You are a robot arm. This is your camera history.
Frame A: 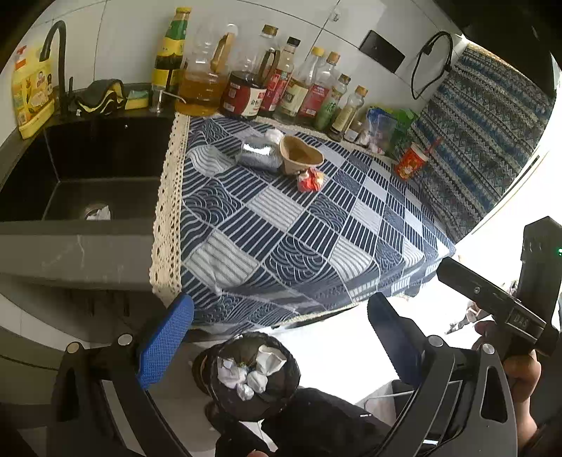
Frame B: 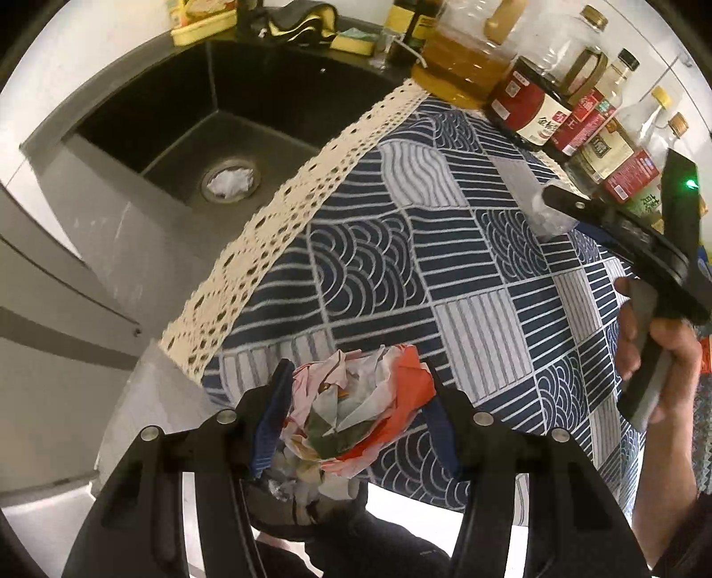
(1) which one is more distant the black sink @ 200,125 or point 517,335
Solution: The black sink @ 200,125
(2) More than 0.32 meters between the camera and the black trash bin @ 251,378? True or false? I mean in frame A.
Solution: True
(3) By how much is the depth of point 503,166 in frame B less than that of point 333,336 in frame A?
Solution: 0.938 meters
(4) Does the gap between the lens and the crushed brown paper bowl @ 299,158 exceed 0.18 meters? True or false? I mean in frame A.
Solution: True
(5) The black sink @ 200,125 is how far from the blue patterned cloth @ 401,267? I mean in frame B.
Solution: 0.554 meters
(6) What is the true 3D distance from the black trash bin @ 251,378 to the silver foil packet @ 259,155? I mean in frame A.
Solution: 0.574 meters
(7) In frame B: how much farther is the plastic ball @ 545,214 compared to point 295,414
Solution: 0.107 meters
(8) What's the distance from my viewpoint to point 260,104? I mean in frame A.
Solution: 0.478 meters
